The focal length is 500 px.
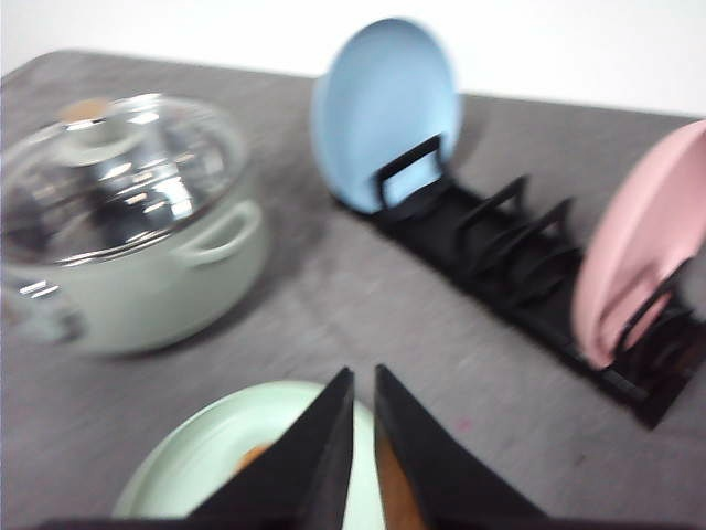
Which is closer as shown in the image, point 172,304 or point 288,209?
point 172,304

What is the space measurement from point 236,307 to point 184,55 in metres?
0.612

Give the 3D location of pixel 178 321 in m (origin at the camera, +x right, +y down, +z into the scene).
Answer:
(-0.161, 0.051, 0.437)

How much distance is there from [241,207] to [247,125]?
35.5cm

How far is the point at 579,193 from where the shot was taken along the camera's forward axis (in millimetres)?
600

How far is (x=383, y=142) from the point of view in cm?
56.7

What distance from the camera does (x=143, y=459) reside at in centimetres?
40.2

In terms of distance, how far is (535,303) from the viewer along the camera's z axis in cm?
48.1

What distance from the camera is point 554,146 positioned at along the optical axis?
66.9 cm

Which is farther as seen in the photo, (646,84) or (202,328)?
(646,84)

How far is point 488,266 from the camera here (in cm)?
50.2

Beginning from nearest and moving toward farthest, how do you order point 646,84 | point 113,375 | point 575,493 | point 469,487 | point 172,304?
point 469,487, point 575,493, point 172,304, point 113,375, point 646,84

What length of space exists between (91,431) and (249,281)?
0.597ft

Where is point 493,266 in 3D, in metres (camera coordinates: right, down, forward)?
(0.132, 0.003, 0.504)

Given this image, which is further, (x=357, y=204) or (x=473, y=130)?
(x=473, y=130)

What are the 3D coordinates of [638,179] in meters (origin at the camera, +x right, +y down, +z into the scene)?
(0.178, -0.054, 0.324)

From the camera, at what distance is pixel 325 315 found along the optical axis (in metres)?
0.494

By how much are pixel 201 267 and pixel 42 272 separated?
114 millimetres

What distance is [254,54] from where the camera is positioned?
2.824ft

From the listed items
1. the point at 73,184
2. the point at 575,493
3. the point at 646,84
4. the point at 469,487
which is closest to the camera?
the point at 469,487

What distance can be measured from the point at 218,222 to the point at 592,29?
561mm

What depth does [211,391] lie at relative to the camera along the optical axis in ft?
1.451

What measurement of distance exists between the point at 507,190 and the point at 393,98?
170 millimetres
